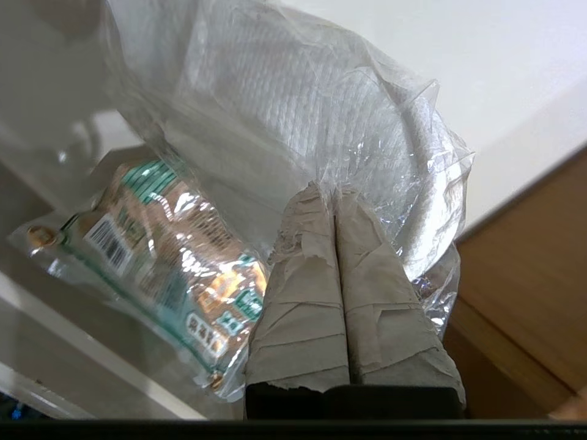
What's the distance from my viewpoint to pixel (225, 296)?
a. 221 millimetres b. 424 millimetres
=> b. 424 millimetres
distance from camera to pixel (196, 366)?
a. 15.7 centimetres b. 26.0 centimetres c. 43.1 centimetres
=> c. 43.1 centimetres
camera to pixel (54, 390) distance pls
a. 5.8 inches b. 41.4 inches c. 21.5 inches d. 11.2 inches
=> d. 11.2 inches
